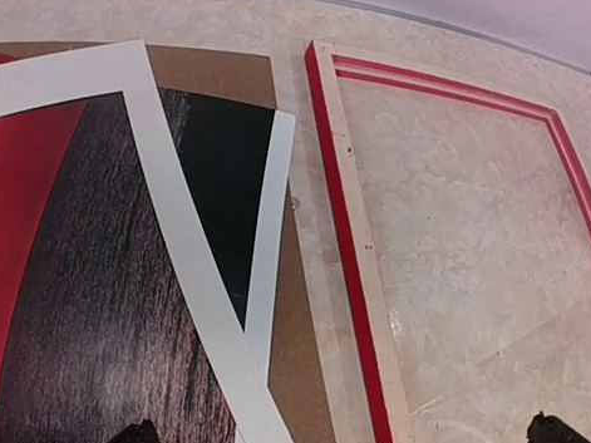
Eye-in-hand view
Camera distance of pixel 382,180 (cm)? Round it. Just the number.
34
Camera distance of pixel 98,442 (cm)? Round it. Just the number.
20
Camera distance of pixel 393,183 (cm)? Round it. Just the number.
34
Camera distance of pixel 535,398 (cm)? Round it. Just the number.
30
Camera distance of pixel 133,108 (cm)? Round it. Just the number.
29
Camera distance of pixel 369,205 (cm)? Round it. Just the number.
32
So how far away from us is pixel 88,389 in this picture (cm)? Round it. Just the number.
21
